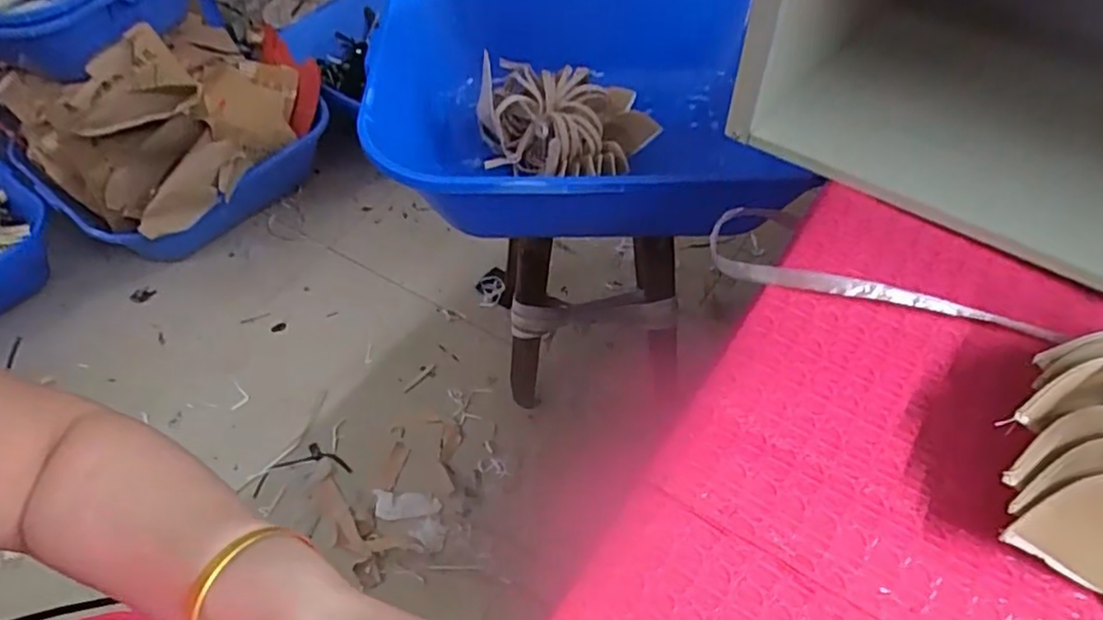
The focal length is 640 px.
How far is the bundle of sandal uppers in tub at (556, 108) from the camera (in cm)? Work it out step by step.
Edge pixels: (475, 108), (659, 133)
Physical size ≈ 26.1 cm
Size in the image = √((659 - 475)² + (133 - 108)²) = 186 px
Distance = focal length × physical size / size in the image = 640 × 26.1 / 186 = 89.8 cm
